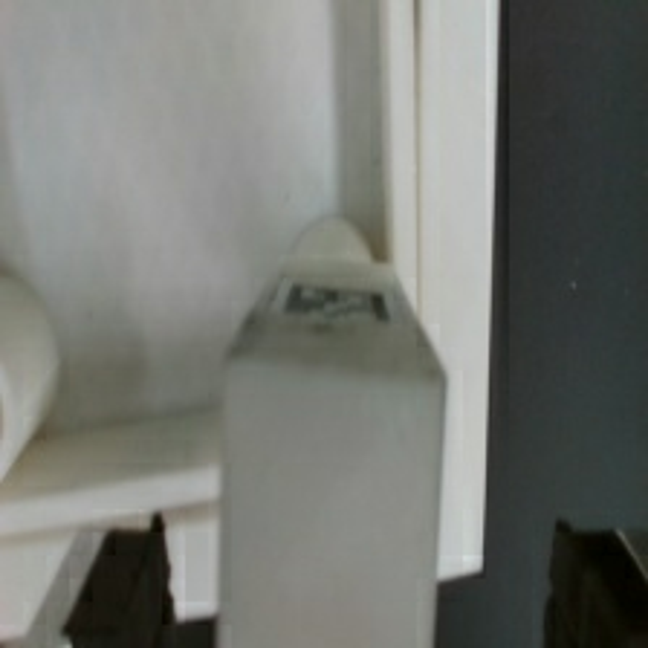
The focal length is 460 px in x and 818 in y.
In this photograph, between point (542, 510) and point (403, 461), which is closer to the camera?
point (403, 461)

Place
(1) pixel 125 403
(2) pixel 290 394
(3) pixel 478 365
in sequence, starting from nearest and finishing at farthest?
(2) pixel 290 394 < (3) pixel 478 365 < (1) pixel 125 403

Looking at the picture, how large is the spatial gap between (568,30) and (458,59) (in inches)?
2.06

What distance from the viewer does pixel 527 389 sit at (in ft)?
0.567

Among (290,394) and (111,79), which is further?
(111,79)

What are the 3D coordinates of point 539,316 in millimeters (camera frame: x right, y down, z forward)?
(77, 0, 168)

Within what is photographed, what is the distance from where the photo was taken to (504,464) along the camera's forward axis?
17.9 cm

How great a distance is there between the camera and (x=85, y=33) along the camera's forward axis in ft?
0.473

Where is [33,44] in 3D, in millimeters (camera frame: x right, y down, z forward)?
(-93, -49, 144)

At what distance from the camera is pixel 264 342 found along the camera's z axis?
6.7 centimetres

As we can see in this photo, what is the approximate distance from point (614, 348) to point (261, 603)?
6.20 inches

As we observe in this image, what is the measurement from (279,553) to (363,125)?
104 mm

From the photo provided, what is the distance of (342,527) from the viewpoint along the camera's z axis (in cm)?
6.3

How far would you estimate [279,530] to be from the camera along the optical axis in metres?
0.064

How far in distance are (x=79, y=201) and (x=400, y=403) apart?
13.5cm

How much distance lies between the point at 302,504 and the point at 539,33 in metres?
0.131

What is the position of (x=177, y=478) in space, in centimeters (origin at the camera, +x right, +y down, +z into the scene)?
(-4.8, 2.9, 14.6)

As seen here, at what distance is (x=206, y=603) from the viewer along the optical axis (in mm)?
153

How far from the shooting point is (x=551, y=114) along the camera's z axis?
15.4 centimetres

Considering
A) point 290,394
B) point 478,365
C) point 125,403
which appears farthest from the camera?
point 125,403

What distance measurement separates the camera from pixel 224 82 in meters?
0.148

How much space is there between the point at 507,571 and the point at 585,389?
0.169 ft

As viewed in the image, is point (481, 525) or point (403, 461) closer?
point (403, 461)
